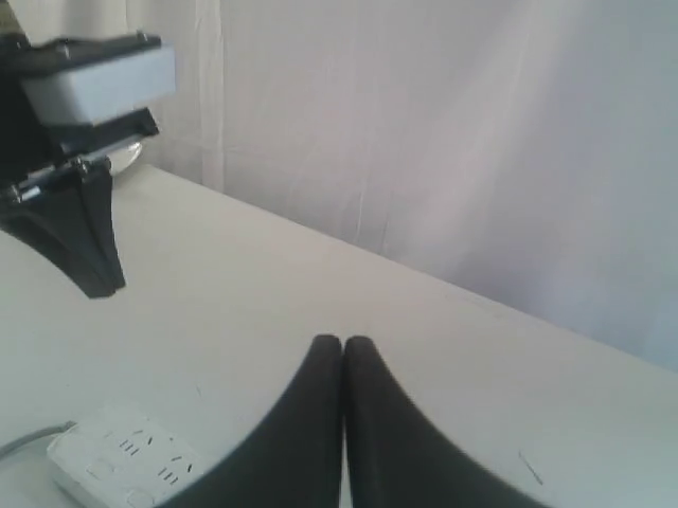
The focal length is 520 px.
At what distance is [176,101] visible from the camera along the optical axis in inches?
34.18

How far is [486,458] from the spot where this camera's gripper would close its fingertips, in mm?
397

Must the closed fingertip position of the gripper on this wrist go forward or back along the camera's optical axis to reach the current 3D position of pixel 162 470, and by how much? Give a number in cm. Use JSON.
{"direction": "forward", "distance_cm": 27.6}

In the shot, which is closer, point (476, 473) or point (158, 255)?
point (476, 473)

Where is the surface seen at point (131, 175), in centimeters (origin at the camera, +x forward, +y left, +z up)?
(93.8, 36.8, 9.6)

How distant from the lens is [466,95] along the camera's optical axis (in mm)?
621

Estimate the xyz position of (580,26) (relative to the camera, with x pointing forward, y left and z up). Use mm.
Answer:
(535, -245, 205)

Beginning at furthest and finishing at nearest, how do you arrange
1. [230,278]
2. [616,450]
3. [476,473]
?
[230,278]
[616,450]
[476,473]

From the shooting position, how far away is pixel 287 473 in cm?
6.5

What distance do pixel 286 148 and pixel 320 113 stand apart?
87mm

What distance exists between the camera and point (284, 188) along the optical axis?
826 millimetres

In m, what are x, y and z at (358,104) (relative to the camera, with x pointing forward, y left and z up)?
(0.699, -0.027, 0.167)

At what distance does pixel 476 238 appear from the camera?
2.281ft

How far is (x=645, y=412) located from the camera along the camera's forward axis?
545mm

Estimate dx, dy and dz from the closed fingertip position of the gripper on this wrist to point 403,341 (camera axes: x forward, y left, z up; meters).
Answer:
(0.466, -0.073, -0.095)

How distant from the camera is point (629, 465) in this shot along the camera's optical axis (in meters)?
0.476

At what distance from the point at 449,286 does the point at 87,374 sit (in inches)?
17.84

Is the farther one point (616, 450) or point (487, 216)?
point (487, 216)

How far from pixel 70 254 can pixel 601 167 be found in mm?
532

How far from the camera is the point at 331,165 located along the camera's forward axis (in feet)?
2.505

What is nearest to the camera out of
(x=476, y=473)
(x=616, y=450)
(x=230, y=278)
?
(x=476, y=473)

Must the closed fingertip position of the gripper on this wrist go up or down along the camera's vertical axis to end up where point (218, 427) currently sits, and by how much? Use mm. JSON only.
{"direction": "down", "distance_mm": 139}

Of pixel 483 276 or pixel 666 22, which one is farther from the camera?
pixel 483 276

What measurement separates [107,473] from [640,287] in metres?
0.576

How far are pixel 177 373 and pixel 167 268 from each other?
0.661 feet

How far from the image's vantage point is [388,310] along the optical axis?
63.5 cm

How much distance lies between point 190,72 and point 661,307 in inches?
28.64
